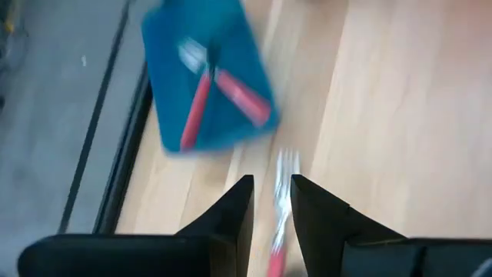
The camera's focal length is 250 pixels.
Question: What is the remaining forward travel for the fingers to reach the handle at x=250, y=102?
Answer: 6.6 inches

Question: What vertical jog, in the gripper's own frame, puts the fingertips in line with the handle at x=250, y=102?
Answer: 0.1 inches up

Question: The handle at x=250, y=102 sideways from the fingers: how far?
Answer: 0.3 inches left

